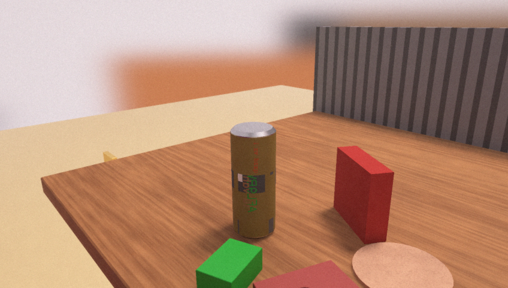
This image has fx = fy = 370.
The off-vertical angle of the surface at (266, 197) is 0°.
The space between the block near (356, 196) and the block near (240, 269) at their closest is 12.9 cm.
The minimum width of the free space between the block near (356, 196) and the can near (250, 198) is 9.4 cm.
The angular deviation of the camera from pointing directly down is 72°.
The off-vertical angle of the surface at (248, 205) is 0°.
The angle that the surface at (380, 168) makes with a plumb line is 90°.
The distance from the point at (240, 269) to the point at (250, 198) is 9.5 cm.
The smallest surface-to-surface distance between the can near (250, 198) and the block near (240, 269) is 4.0 cm.
